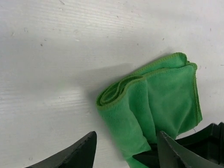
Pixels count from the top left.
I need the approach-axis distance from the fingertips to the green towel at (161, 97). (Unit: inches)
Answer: ~4.3 inches
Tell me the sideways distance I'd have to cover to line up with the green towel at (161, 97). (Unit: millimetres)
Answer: right: 50 millimetres
